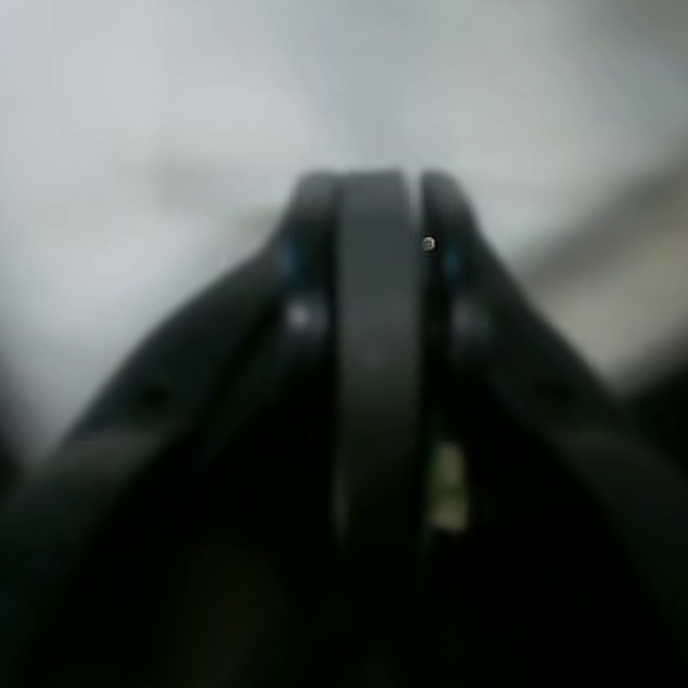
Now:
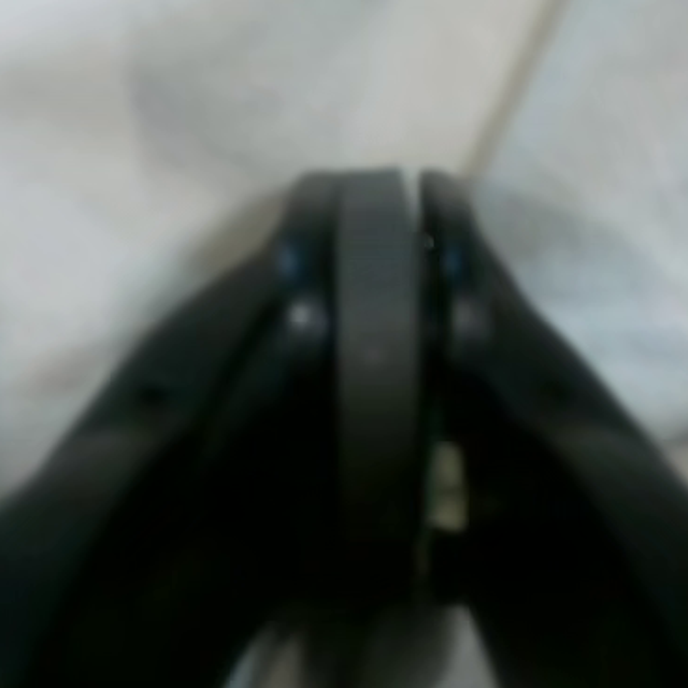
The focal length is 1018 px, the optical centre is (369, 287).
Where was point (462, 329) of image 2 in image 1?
on the gripper
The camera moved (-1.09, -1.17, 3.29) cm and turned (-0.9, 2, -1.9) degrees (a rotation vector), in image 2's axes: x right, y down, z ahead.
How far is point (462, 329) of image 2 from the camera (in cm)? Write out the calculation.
Same point in image 1: it moves with the camera, so can't triangulate
Depth ≈ 9.5 cm
